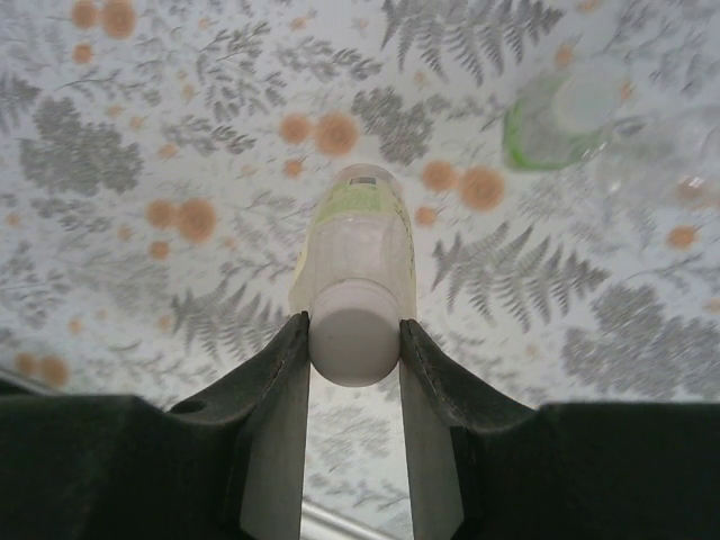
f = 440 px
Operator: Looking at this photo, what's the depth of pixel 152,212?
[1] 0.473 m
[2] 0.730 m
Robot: [1]
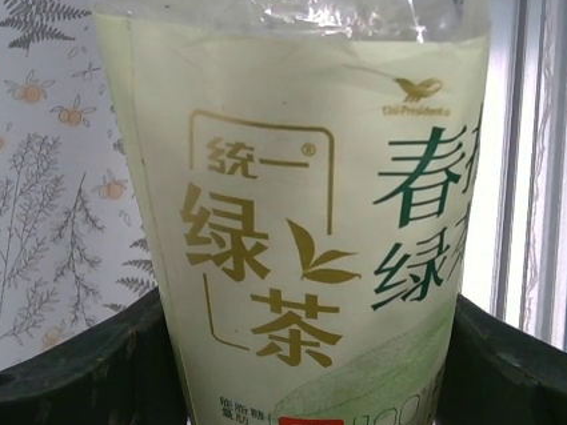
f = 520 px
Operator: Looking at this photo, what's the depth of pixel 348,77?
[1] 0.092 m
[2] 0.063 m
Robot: [2]
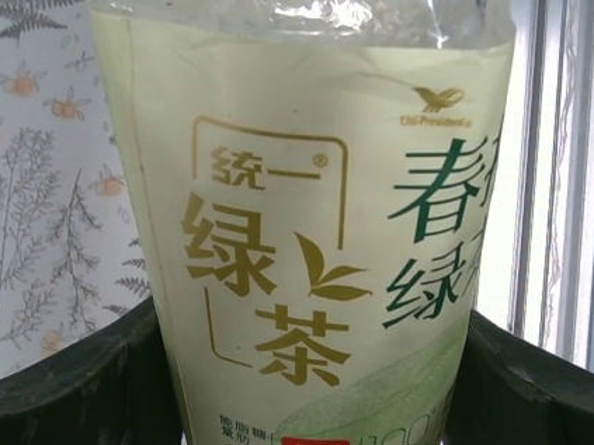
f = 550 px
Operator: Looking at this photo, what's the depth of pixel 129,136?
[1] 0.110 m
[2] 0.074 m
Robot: [2]
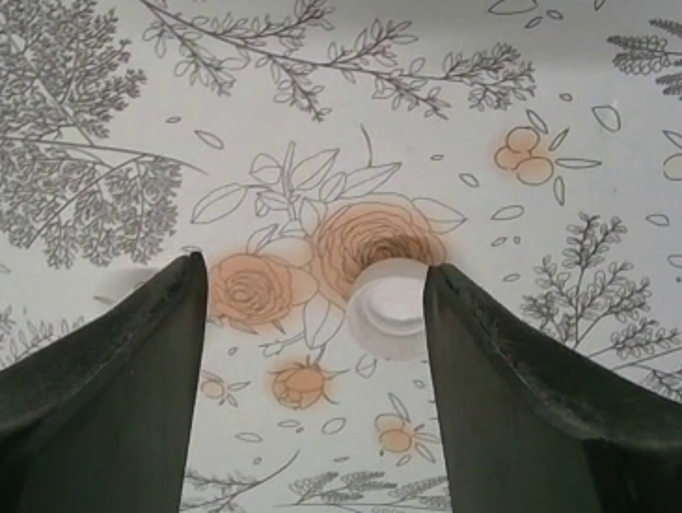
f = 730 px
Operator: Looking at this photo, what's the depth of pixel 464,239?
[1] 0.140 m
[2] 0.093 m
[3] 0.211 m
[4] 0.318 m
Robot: [3]
